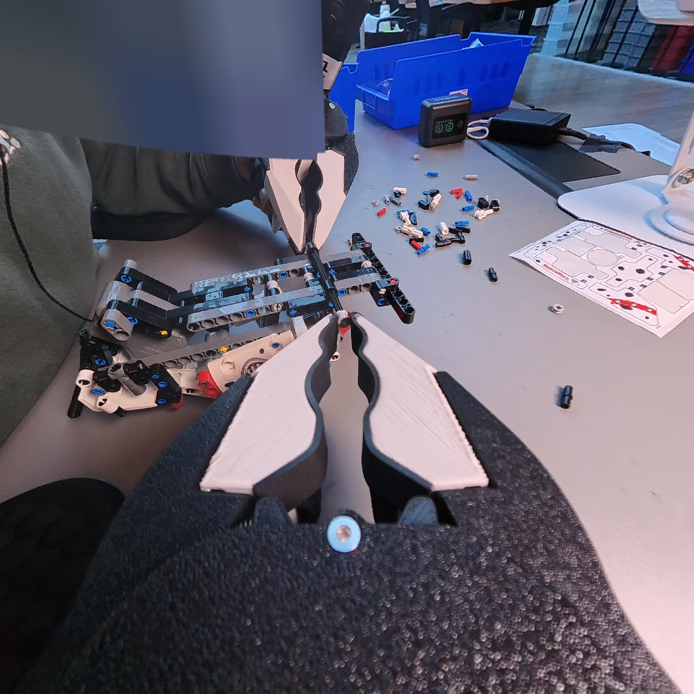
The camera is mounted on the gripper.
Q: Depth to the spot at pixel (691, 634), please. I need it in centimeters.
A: 11.9 centimeters
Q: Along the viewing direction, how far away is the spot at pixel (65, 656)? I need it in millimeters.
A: 42 millimeters
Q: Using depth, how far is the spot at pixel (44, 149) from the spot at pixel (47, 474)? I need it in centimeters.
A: 26.1 centimeters
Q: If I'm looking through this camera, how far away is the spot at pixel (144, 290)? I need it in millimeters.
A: 170 millimeters
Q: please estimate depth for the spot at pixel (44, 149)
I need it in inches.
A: 9.6 inches
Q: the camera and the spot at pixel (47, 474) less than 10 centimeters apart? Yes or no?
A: no
